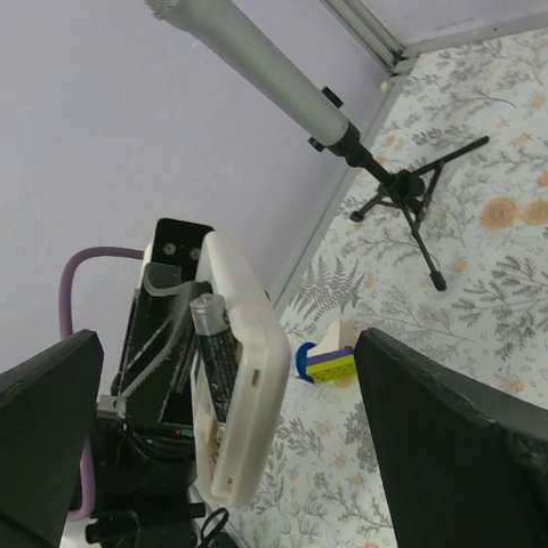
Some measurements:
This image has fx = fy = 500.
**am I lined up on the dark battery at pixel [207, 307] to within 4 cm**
yes

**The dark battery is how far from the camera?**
13.8 cm

